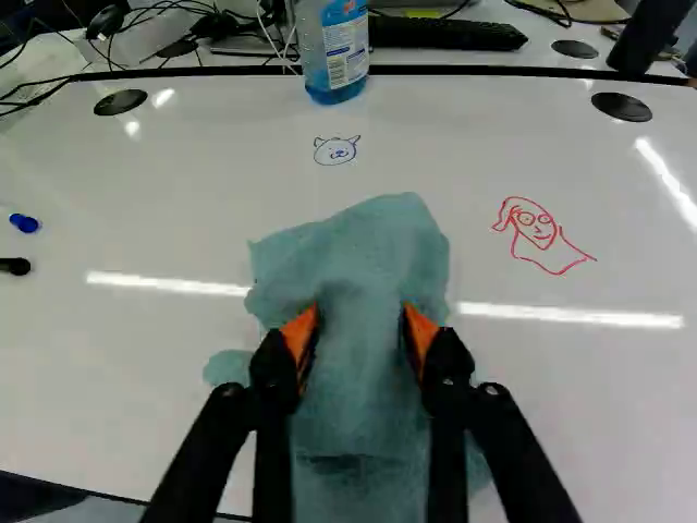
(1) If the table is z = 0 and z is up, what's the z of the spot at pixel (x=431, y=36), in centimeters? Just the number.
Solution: 2.5
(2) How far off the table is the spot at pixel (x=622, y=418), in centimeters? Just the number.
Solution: 0.0
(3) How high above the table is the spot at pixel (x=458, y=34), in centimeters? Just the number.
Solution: 3.0
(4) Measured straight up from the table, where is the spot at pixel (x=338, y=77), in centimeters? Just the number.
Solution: 3.4
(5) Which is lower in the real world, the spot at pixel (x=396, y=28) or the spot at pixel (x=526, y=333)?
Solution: spot at pixel (x=526, y=333)
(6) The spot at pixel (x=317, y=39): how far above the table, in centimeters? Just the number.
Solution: 8.0
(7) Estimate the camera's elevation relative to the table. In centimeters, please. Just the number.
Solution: 20.4
